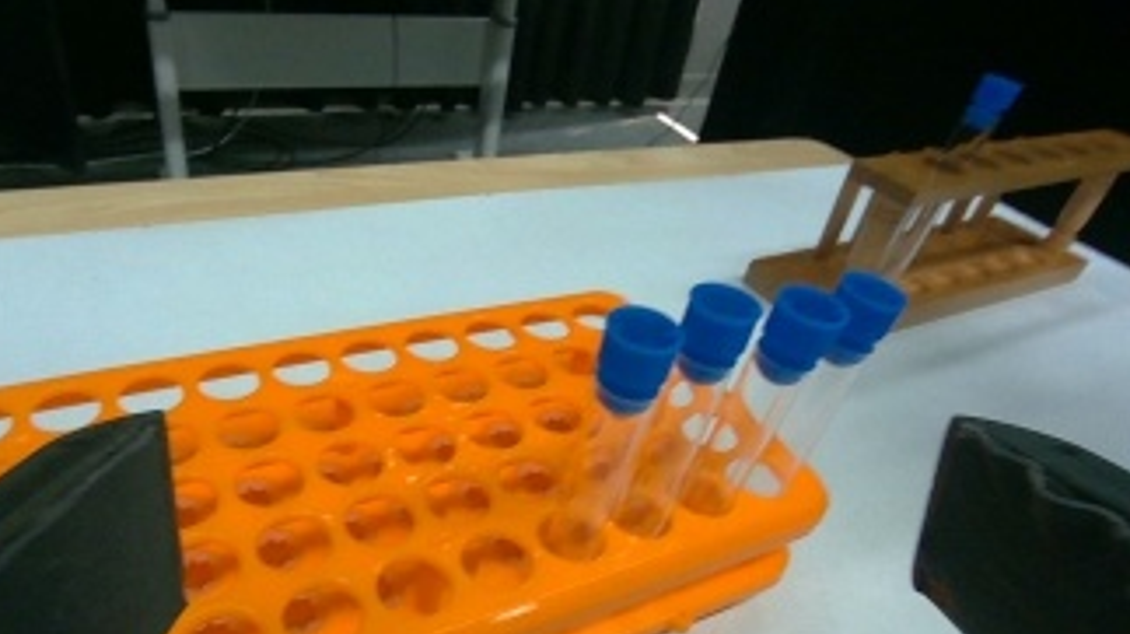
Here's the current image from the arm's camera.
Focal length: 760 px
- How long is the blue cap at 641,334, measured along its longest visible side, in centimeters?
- 2.2cm
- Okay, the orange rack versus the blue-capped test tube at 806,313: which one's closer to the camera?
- the blue-capped test tube
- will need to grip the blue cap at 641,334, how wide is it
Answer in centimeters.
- 1.5cm
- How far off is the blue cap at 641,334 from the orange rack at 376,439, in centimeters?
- 9.0cm
